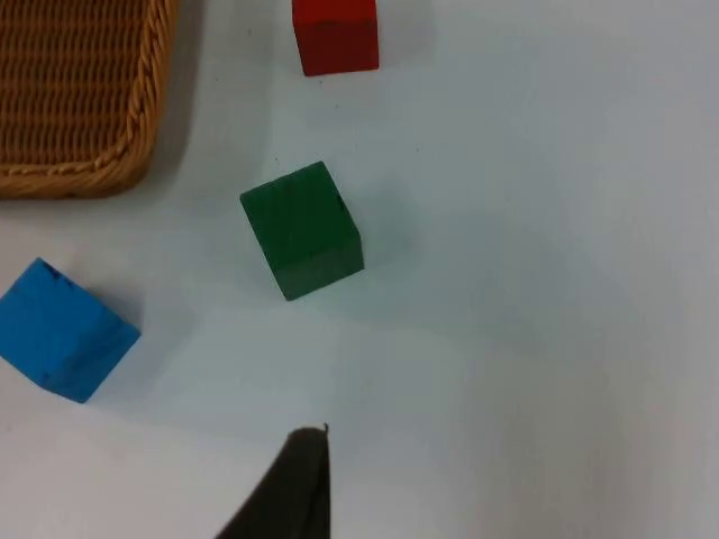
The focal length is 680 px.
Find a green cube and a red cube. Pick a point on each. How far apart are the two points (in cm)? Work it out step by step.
Green cube: pixel (301, 230), depth ≈ 35.0 cm
Red cube: pixel (335, 34), depth ≈ 40.5 cm
Gap across the image ≈ 12.1 cm
Depth gap = 40.5 - 35.0 = 5.5 cm
Total distance = √(gap across the image² + depth gap²) = √(12.1² + 5.5²) = 13.3 cm
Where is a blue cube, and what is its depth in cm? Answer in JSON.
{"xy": [60, 328], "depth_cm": 34.0}
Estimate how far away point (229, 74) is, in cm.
44.7
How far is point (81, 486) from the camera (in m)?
0.362
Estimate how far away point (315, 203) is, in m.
0.355
